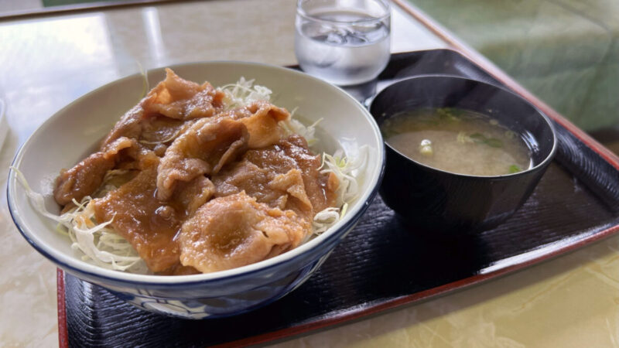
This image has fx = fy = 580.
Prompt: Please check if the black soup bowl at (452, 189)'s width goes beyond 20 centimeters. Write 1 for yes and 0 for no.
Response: 0

